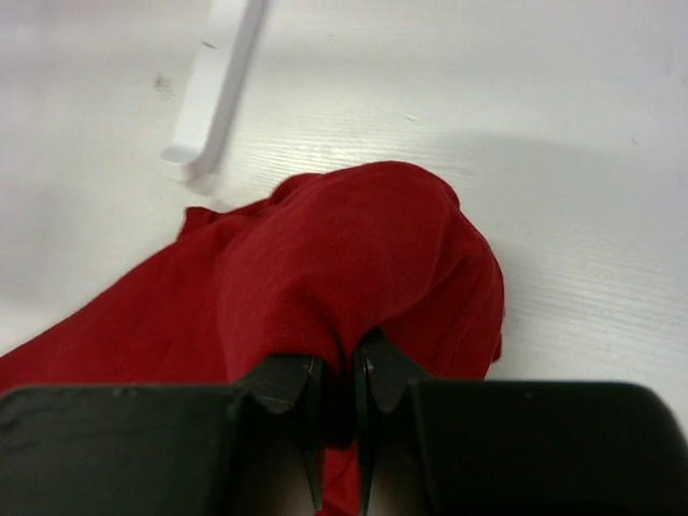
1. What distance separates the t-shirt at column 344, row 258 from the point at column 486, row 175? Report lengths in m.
About 0.166 metres.
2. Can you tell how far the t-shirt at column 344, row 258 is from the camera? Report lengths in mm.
About 126 millimetres.
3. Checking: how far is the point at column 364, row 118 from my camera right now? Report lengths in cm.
About 28.4 centimetres.
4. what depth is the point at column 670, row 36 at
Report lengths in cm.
About 23.4 centimetres.
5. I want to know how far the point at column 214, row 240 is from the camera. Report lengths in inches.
About 11.1 inches.
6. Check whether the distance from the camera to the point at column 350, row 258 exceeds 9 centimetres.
Yes.
